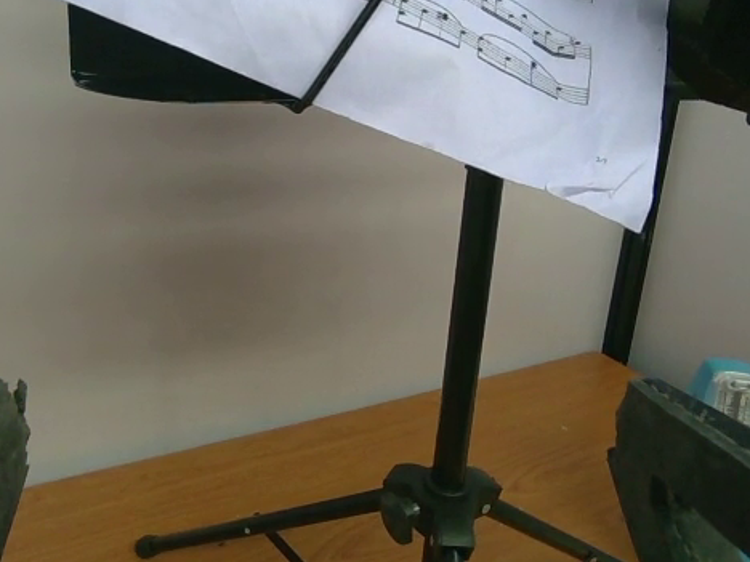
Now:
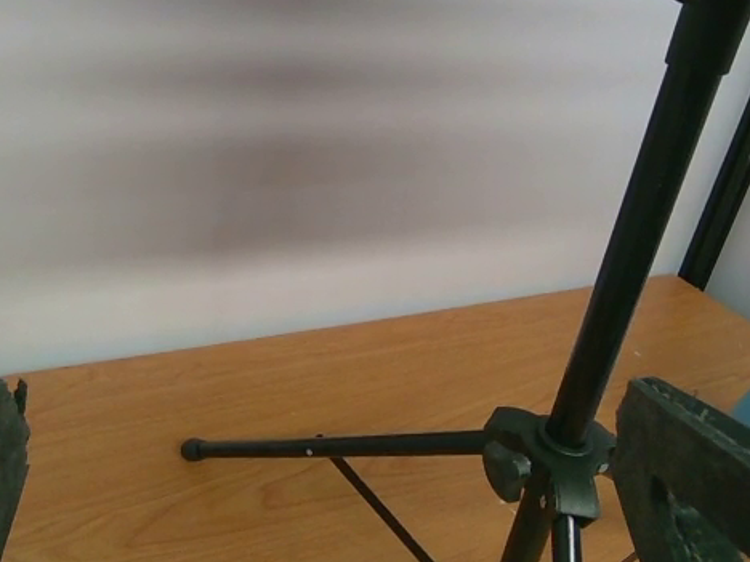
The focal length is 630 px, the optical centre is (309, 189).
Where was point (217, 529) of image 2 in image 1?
out of view
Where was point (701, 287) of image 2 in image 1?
[623, 361]
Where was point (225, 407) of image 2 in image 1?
[170, 515]
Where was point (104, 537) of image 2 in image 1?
out of view
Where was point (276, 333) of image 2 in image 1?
[221, 440]
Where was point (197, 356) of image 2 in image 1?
[144, 468]
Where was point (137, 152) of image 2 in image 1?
[78, 274]
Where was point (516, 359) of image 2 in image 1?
hidden
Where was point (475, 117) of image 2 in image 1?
[386, 220]
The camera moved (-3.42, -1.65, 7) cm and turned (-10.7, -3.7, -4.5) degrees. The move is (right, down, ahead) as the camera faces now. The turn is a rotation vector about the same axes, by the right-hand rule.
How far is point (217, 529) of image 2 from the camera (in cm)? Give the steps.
Same point in image 1: out of view, so can't triangulate
Depth by eye ~ 47.5 cm
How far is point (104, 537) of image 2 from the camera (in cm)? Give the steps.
Same point in image 1: out of view, so can't triangulate
Depth by eye ~ 46.0 cm
